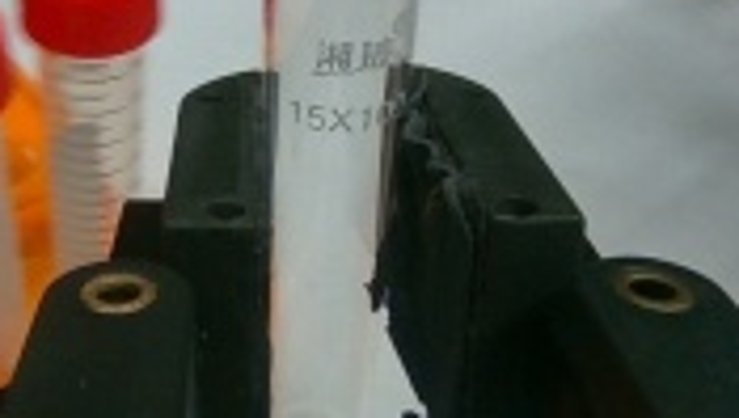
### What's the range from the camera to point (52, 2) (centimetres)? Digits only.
12

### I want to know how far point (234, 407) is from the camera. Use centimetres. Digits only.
8

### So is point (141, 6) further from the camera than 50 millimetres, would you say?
yep

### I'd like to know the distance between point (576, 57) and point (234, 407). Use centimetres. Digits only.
28

